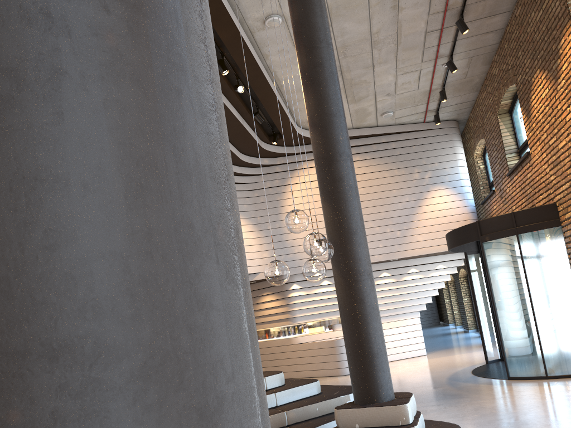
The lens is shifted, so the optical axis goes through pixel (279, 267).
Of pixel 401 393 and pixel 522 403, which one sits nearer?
pixel 401 393

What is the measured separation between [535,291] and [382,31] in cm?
503

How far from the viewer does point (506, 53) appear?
9094 millimetres

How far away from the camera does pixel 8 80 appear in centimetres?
24

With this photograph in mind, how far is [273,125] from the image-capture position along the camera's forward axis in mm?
11422

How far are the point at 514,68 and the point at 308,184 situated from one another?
550 cm

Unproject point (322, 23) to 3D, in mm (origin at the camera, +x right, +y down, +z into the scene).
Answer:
(421, -2397, 4836)

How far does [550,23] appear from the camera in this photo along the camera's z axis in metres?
6.94

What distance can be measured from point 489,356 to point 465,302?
9.61 m

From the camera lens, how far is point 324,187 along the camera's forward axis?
4.70 meters

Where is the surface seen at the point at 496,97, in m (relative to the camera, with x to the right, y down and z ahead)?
(4.50, -3.54, 10.23)

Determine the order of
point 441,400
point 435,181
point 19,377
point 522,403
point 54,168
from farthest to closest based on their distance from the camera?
point 435,181
point 441,400
point 522,403
point 54,168
point 19,377

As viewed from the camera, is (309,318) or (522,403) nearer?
(522,403)

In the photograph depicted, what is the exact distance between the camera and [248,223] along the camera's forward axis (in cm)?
1263

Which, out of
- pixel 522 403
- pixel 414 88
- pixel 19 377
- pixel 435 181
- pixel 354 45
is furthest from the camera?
pixel 435 181

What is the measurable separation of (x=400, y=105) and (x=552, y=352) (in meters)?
6.53

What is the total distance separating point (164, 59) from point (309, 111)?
15.5 ft

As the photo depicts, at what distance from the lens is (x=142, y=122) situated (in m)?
0.29

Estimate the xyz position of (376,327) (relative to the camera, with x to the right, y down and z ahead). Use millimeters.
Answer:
(888, 558, 4509)

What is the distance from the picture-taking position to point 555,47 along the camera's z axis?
6.94 meters

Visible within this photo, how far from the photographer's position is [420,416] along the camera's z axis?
4474 mm

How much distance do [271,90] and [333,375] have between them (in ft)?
23.0

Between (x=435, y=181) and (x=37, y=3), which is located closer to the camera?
(x=37, y=3)
